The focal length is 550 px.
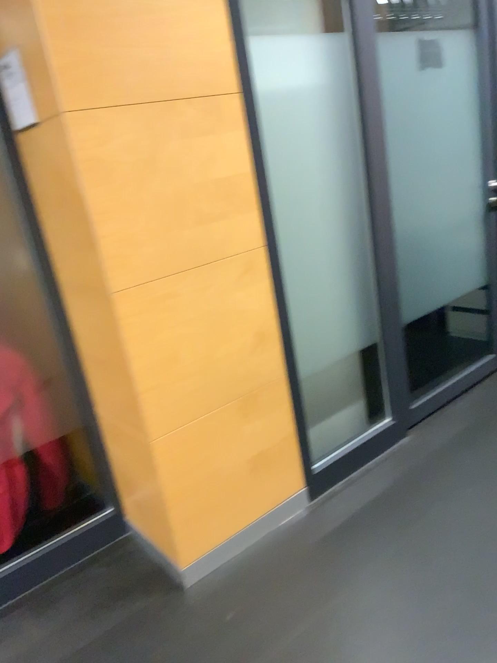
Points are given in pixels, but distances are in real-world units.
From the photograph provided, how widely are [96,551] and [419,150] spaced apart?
2198 millimetres

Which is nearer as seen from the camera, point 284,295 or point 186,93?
point 186,93

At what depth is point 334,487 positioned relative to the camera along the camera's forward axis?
92.7 inches

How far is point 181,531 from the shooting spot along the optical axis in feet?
6.25

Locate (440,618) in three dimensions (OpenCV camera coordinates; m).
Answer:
(0.57, 0.87, 1.64)

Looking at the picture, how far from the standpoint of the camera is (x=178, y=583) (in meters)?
1.93

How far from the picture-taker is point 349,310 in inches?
95.3

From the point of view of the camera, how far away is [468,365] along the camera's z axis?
3227 mm

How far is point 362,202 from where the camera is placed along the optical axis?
2.27 m

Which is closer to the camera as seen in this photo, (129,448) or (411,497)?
(129,448)

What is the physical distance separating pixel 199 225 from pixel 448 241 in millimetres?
1499

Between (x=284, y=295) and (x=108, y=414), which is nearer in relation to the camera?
(x=108, y=414)

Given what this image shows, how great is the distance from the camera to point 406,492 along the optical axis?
2230 millimetres

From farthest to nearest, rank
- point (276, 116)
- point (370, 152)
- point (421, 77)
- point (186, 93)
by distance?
1. point (421, 77)
2. point (370, 152)
3. point (276, 116)
4. point (186, 93)

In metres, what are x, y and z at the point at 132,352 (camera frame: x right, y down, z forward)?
(-0.35, 0.09, 1.69)

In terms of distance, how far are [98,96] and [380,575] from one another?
1.71 meters

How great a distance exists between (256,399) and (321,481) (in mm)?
562

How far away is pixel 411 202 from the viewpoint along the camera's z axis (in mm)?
2504

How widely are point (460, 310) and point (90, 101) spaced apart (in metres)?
2.76

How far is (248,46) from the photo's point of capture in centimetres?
192

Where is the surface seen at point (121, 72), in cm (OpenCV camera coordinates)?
(-35, -70, 154)

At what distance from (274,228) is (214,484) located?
0.96 meters

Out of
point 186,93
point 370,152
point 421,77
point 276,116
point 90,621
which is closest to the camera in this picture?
point 186,93
